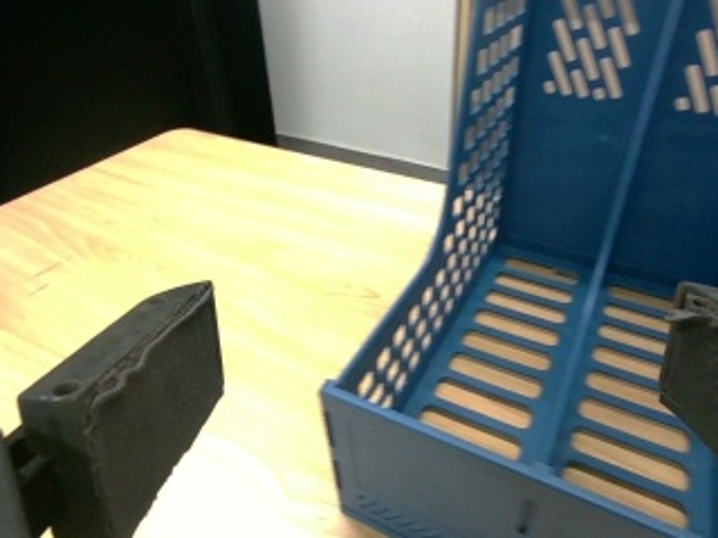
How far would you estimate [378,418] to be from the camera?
181mm

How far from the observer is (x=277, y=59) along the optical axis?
1.739m

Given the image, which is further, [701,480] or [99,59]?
[99,59]

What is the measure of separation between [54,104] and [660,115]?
1.670 m

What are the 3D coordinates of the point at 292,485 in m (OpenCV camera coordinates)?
(-0.034, 0.113, 0.256)

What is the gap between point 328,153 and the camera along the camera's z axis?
1.877 metres

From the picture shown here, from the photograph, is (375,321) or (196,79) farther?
(196,79)

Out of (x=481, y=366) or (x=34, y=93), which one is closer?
(x=481, y=366)

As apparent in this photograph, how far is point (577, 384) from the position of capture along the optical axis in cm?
29.1

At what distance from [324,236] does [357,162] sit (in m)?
1.416

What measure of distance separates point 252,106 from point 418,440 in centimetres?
160.7

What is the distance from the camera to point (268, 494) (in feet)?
0.830

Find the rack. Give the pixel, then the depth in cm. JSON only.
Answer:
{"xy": [597, 337], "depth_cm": 32.0}

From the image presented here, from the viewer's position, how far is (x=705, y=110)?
28.3 cm

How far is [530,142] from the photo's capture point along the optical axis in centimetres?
34.6

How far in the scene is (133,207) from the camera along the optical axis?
511mm

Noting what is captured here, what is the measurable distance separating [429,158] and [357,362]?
152.4cm

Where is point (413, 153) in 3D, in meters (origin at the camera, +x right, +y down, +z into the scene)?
(0.194, -0.399, 1.677)
